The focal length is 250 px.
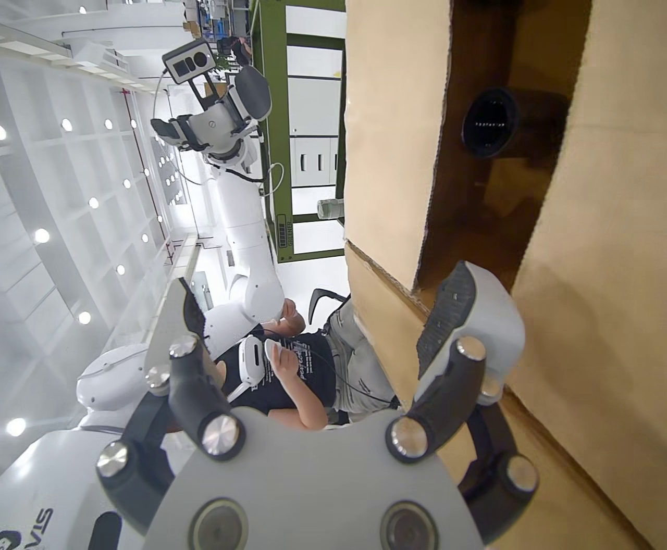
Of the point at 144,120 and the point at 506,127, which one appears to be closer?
the point at 506,127

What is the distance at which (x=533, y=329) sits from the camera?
0.097 m

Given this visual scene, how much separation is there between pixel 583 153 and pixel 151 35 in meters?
6.914

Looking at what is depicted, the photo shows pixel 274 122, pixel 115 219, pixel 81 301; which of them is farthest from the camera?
pixel 115 219

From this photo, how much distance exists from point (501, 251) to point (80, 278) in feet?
19.751

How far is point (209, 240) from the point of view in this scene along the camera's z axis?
21.868ft

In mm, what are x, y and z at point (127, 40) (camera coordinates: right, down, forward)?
(-3662, -4222, 4234)

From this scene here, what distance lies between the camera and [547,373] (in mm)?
92

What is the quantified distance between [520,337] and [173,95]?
7582 mm

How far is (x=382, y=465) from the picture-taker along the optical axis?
0.050 meters

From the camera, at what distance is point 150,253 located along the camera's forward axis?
616.7 cm

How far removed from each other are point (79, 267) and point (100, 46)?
13.486ft

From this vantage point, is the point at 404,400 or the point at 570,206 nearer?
the point at 570,206

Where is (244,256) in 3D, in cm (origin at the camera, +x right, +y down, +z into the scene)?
(-16.2, -1.6, 51.1)

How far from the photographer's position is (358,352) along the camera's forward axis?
0.810m

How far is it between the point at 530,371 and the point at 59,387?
584.8 cm

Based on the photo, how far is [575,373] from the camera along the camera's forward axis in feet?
0.268

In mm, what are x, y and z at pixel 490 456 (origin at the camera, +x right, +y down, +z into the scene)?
(46, 52, 62)

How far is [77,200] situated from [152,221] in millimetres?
2089

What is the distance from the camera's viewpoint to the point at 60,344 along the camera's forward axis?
377.5 centimetres

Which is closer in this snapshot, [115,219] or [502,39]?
[502,39]

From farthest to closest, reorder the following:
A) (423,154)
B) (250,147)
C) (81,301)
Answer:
(81,301) > (250,147) > (423,154)

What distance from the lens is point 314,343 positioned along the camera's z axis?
92.7 centimetres
